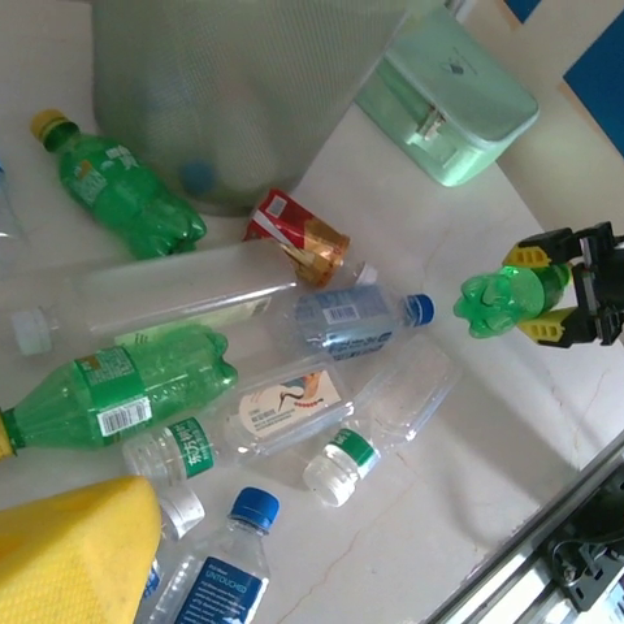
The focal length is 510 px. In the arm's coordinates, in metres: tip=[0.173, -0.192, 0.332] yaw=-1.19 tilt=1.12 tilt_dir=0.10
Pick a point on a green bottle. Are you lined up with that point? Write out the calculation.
Green bottle: at (503, 299)
Spot straight below the gripper: (158, 610)
Gap right in the picture: about 0.227 m
Gap up in the picture: about 0.245 m
Picture right, in the arm's axes = (cos(yaw), sin(yaw)) = (cos(-1.19), sin(-1.19)) = (0.372, -0.928)
Picture up, in the arm's axes = (-sin(yaw), cos(yaw)) = (0.928, 0.372)
Move = gap right * picture right + gap up * picture up = 0.227 * (0.372, -0.928) + 0.245 * (0.928, 0.372) = (0.312, -0.120) m
Target = tip + move = (0.173, -0.192) + (0.312, -0.120) = (0.485, -0.312) m
Length of the move = sqrt(0.312^2 + (-0.120)^2) = 0.334 m
Lined up (within 0.02 m)? 0.334 >= 0.02, so no
